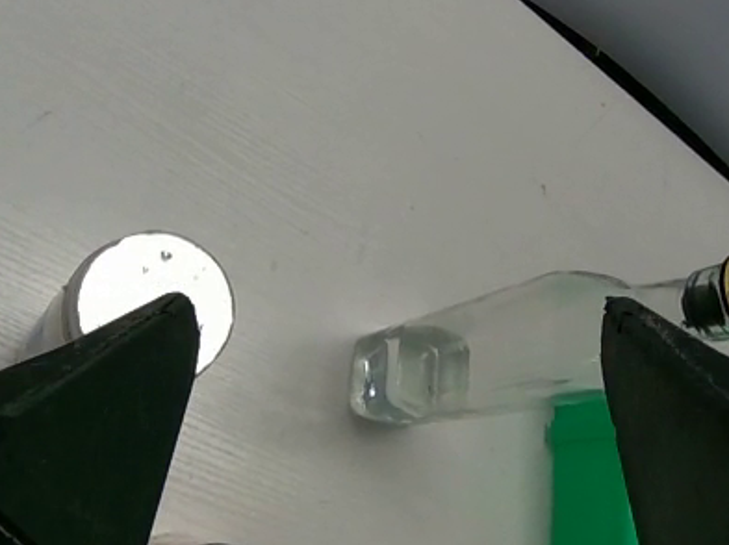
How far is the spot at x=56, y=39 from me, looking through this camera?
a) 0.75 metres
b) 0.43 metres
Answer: b) 0.43 metres
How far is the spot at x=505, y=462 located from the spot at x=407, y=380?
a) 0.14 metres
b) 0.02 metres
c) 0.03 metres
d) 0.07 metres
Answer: a) 0.14 metres
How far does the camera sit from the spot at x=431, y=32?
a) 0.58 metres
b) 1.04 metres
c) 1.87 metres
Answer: a) 0.58 metres
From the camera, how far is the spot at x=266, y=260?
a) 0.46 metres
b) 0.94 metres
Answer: a) 0.46 metres
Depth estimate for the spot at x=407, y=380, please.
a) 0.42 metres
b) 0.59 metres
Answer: a) 0.42 metres
